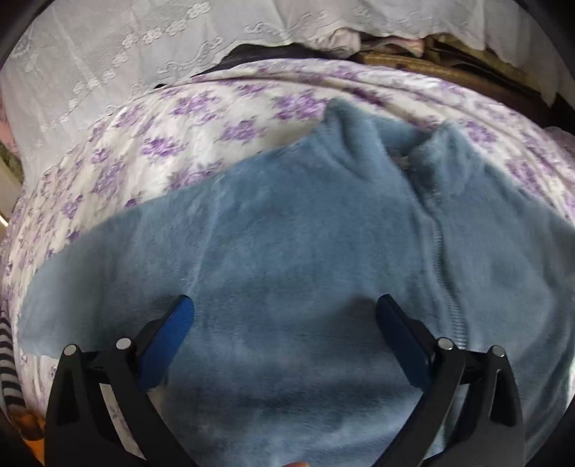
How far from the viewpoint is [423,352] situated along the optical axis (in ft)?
0.199

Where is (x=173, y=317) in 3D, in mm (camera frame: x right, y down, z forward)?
(-51, 37, 87)

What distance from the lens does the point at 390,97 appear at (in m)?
0.201

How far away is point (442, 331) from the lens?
8.3 cm

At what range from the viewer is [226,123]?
231mm

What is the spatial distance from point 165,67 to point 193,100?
0.829ft

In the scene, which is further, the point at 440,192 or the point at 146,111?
the point at 146,111

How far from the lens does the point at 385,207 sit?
0.135m

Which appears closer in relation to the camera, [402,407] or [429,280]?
[402,407]

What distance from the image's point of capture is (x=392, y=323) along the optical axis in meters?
0.086

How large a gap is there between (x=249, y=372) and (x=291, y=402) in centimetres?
2.5

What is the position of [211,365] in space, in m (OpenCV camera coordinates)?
(-0.036, 0.065, 0.092)

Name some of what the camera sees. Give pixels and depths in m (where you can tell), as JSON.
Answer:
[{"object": "fluffy blue zip-up jacket", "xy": [306, 252], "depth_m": 0.122}, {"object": "white lace curtain", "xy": [108, 54]}, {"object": "striped cloth", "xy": [9, 363]}, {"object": "bed cover", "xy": [187, 144], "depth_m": 0.218}]

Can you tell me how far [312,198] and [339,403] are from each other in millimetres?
123

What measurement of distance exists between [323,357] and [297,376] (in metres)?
0.016

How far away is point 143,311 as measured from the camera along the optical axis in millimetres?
109

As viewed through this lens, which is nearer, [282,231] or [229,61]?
[282,231]

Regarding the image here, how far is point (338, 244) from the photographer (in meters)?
0.122
